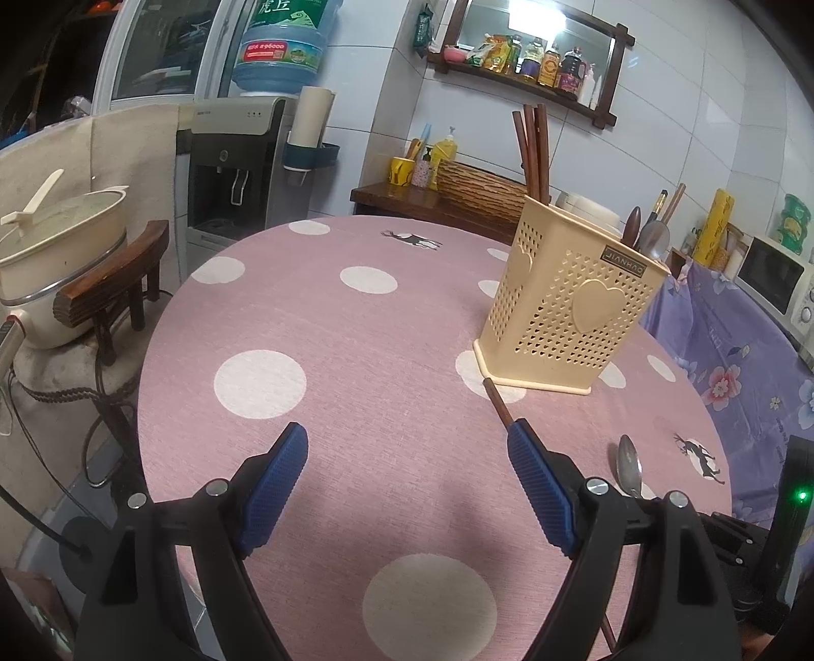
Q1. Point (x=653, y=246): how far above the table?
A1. 16.6 cm

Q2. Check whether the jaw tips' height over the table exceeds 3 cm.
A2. Yes

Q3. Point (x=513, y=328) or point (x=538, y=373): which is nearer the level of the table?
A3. Point (x=538, y=373)

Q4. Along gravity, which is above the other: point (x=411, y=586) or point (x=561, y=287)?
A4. Point (x=561, y=287)

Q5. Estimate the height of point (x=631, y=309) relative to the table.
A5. 10.6 cm

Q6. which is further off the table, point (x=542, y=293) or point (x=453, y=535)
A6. Point (x=542, y=293)

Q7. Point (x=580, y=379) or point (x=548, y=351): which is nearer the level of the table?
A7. Point (x=580, y=379)

